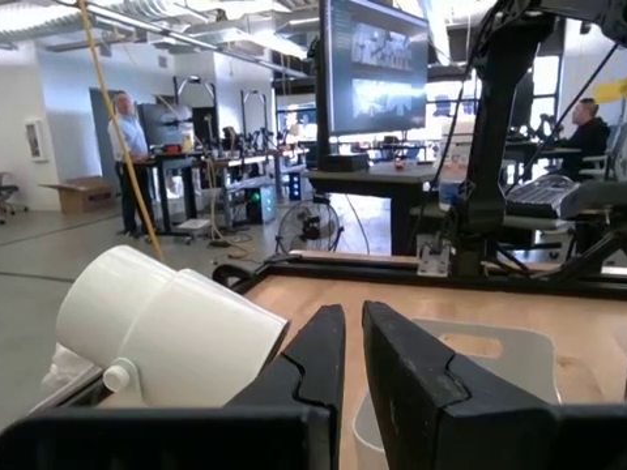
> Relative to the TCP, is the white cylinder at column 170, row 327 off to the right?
No.
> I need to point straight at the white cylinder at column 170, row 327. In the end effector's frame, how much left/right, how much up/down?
10.7 cm left and 10.1 cm down.
